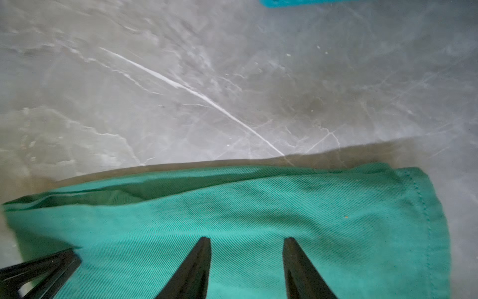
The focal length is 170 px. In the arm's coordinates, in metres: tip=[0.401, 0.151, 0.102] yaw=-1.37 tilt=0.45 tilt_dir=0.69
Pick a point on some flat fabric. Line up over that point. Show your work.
Flat fabric: at (258, 207)
Spot straight below the gripper: (259, 196)
Offset right in the image ≈ -0.001 m
Offset up in the image ≈ -0.011 m
Image right, in the arm's axes = (cos(yaw), sin(yaw)) = (cos(-1.37), sin(-1.37)) = (0.199, -0.980)
Image up, in the arm's axes = (-sin(yaw), cos(yaw)) = (0.980, 0.199)
Move = offset right * image right + offset up * image up = -0.001 * (0.199, -0.980) + (-0.011) * (0.980, 0.199) = (-0.011, -0.001) m
Goal = tip + move = (0.401, 0.151) + (-0.011, -0.001) = (0.390, 0.150) m
Length of the move = sqrt((-0.011)^2 + (-0.001)^2) = 0.011 m
Lined up to begin with (within 0.02 m)? 0.011 < 0.02, so yes
